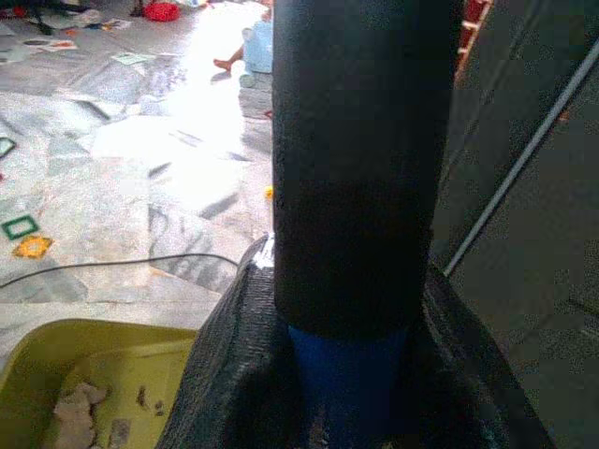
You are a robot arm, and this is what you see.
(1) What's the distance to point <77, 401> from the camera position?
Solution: 49.2 cm
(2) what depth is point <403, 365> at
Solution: 6.4 cm
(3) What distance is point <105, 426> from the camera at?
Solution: 49.1 cm
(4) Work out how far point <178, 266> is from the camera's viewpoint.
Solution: 101.9 cm
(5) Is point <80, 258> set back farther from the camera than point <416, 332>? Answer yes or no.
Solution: yes
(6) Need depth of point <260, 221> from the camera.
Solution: 119.7 cm
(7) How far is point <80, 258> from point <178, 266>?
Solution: 24.5 cm
